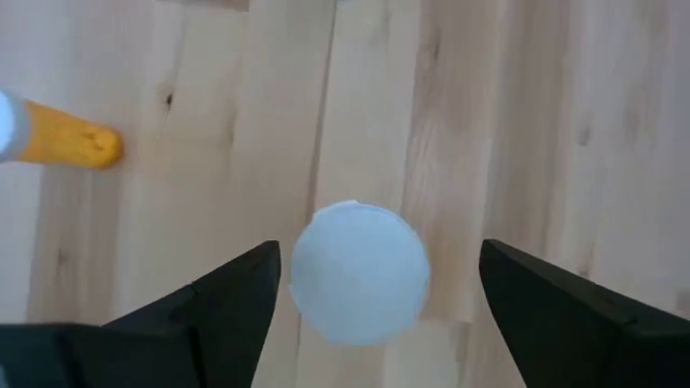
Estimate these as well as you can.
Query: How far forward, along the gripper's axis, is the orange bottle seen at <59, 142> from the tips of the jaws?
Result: around 0.036 metres
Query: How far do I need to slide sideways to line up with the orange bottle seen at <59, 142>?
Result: 0.123 metres to the left
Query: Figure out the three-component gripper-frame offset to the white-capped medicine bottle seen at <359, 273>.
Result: 0.008 metres to the left / 0.006 metres down / 0.001 metres back
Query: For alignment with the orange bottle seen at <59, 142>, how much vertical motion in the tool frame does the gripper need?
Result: 0.028 metres up
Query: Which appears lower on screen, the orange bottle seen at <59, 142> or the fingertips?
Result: the fingertips
